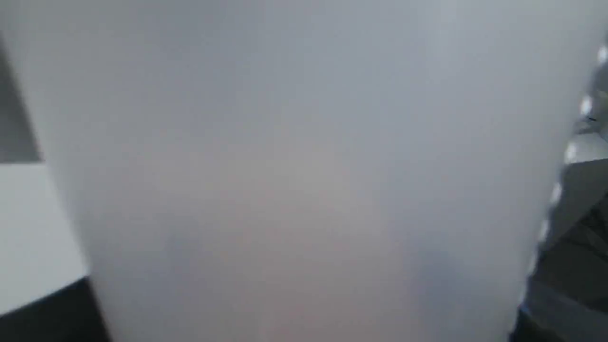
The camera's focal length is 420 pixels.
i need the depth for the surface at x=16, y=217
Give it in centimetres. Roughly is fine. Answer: 40 cm
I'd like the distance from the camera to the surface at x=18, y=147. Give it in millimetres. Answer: 473 mm
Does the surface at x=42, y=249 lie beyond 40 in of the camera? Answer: no
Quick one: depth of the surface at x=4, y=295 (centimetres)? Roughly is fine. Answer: 34 cm
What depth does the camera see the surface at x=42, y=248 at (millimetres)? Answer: 384 mm
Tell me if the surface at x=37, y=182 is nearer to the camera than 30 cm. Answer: no
